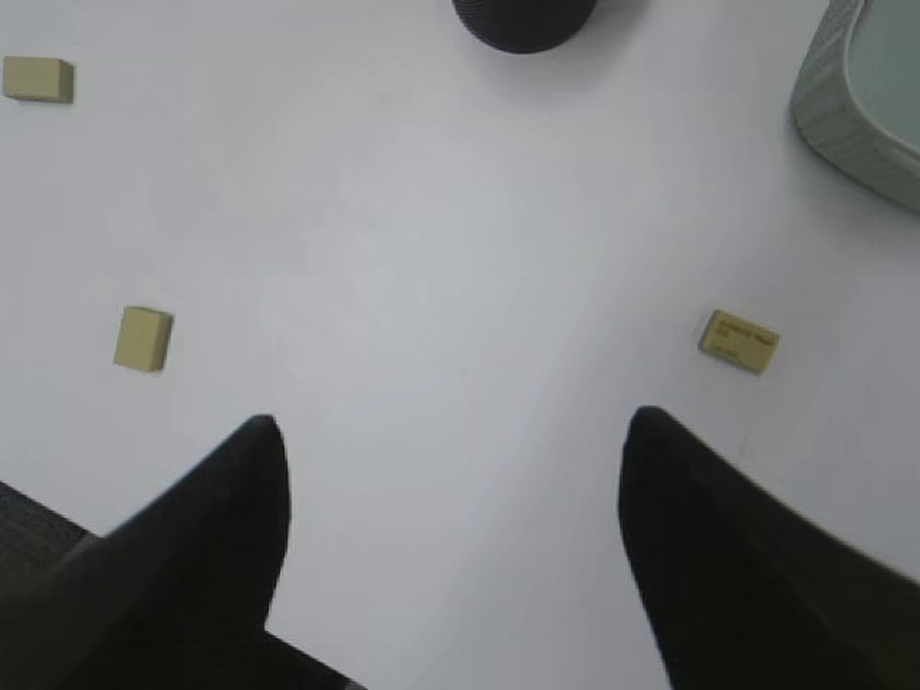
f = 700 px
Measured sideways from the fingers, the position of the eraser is 142 millimetres to the right.
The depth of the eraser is 347 millimetres.
